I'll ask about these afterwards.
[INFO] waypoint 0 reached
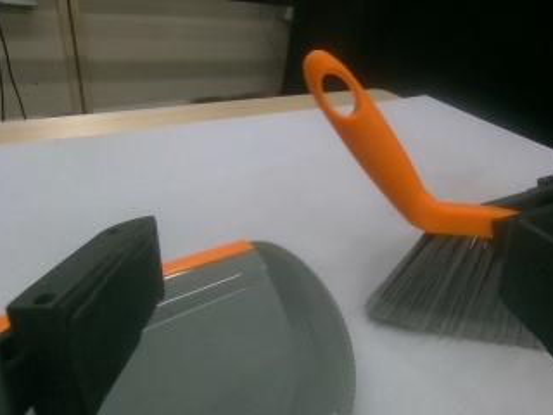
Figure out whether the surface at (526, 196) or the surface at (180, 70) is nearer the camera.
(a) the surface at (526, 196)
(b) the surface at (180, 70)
(a) the surface at (526, 196)
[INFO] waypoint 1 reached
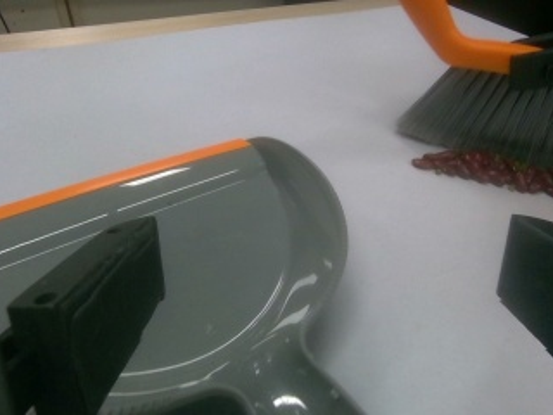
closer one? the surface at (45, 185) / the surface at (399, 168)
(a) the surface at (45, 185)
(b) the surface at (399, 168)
(a) the surface at (45, 185)
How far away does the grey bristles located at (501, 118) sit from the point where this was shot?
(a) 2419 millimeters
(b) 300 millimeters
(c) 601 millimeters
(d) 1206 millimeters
(b) 300 millimeters
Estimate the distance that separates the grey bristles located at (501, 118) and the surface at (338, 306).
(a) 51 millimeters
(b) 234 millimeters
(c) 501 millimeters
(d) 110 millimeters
(b) 234 millimeters
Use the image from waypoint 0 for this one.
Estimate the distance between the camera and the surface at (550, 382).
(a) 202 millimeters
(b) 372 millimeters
(a) 202 millimeters
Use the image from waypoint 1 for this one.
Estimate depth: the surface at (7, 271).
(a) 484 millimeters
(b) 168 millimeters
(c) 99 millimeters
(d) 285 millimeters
(b) 168 millimeters
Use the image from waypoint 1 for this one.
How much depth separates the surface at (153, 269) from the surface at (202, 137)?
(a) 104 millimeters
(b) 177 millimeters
(b) 177 millimeters
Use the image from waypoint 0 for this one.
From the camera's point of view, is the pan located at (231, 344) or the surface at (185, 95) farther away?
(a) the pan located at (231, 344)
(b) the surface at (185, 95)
(b) the surface at (185, 95)
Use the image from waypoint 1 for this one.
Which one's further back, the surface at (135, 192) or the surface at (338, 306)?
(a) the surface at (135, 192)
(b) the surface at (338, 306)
(a) the surface at (135, 192)
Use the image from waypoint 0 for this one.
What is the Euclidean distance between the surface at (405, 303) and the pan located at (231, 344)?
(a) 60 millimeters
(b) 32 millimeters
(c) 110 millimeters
(c) 110 millimeters
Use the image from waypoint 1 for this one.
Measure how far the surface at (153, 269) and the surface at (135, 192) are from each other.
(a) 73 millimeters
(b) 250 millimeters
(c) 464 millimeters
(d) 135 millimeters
(d) 135 millimeters
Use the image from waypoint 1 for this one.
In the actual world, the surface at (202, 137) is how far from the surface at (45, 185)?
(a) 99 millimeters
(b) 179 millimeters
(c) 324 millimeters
(a) 99 millimeters
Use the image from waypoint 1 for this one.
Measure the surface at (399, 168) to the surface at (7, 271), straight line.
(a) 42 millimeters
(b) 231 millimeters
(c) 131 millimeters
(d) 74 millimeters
(b) 231 millimeters
